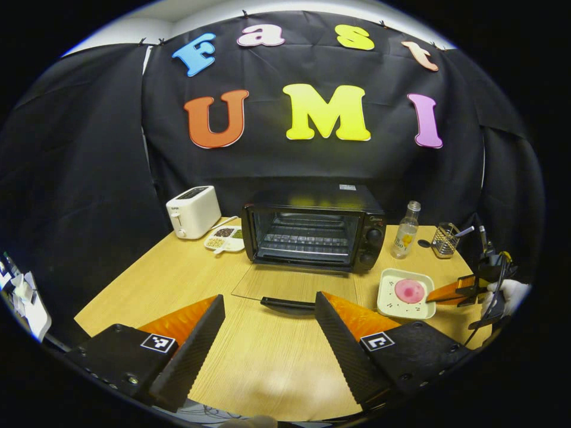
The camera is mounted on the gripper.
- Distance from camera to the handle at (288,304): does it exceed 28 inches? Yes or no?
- no
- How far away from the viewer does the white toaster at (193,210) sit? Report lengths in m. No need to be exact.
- That's 0.56 meters.
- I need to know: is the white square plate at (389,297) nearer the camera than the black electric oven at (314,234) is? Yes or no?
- yes
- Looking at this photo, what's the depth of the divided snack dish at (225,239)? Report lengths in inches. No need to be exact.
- It's about 23 inches away.
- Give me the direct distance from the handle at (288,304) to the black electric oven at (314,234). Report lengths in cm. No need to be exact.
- It comes to 27 centimeters.
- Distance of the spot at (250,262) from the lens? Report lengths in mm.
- Approximately 504 millimeters.
